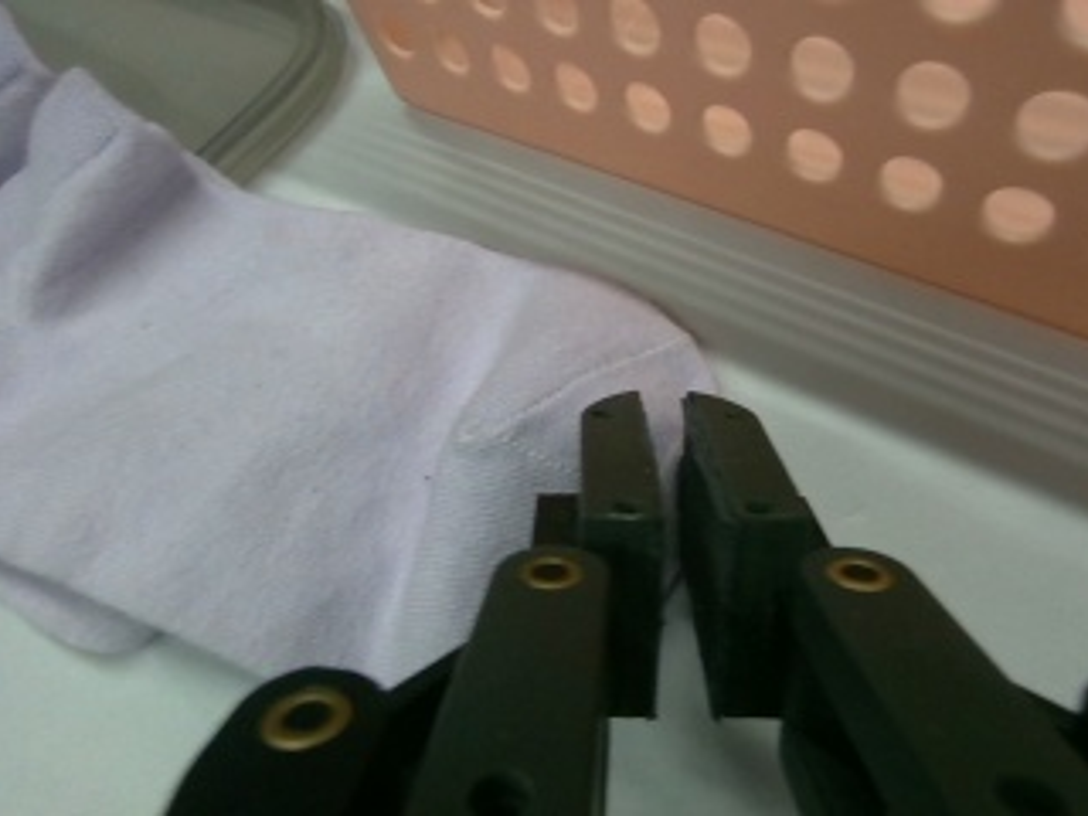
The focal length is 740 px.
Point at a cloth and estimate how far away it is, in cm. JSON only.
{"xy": [239, 396], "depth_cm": 11.4}
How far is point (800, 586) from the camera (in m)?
0.07
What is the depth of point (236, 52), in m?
0.19
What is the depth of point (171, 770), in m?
0.10
